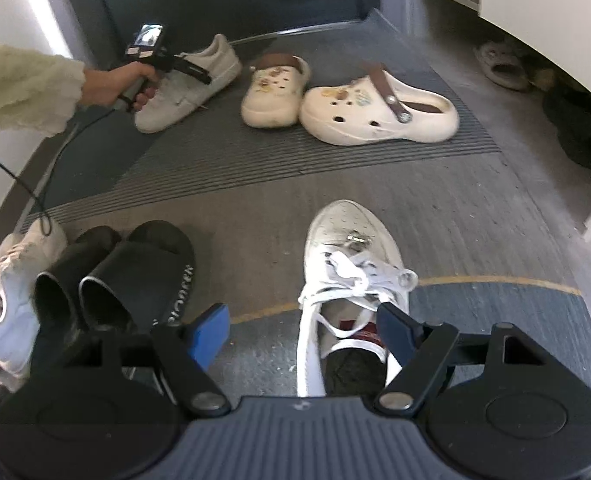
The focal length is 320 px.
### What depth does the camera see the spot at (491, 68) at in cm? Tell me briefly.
58.9 centimeters, roughly.

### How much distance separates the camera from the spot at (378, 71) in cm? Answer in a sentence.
It's about 44.4 centimeters away.

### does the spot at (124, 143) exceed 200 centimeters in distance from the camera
nope

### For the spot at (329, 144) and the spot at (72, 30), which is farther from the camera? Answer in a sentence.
The spot at (72, 30) is further.

